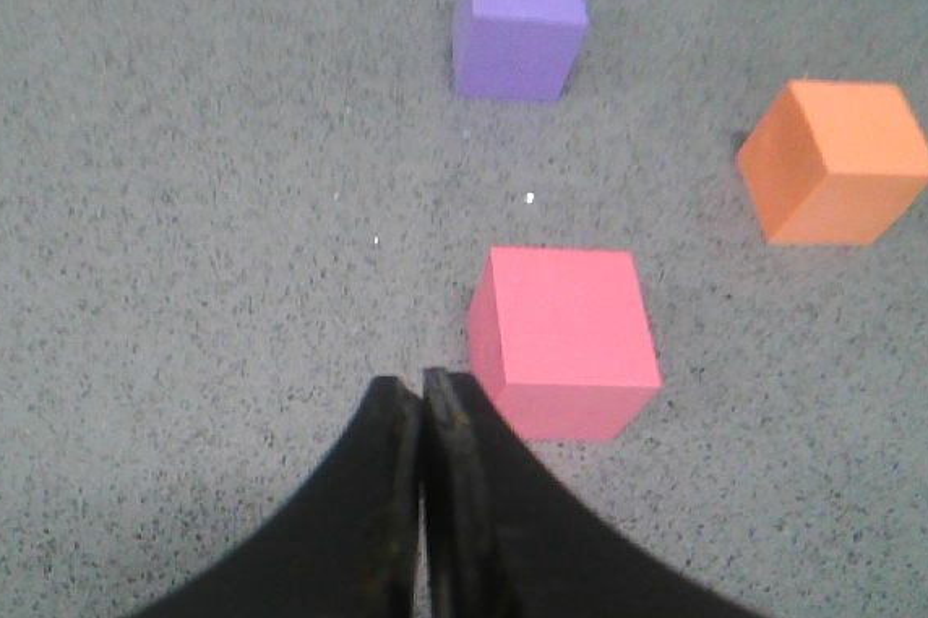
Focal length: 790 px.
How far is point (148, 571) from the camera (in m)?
0.30
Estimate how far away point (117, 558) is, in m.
0.30
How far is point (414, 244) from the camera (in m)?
0.39
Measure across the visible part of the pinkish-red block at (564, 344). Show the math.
Real size ~ 8.0 cm
Edges: (564, 250), (564, 438)
Size in the image = 438 - 250 = 188 px
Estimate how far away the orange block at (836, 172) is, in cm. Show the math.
Real size ~ 8.2 cm
Edges: (835, 242), (838, 83)
Size in the image = sqrt((838 - 835)**2 + (242 - 83)**2) = 159 px
Depth = focal length * real size / size in the image = 790 * 8.2 / 159 = 40.7 cm
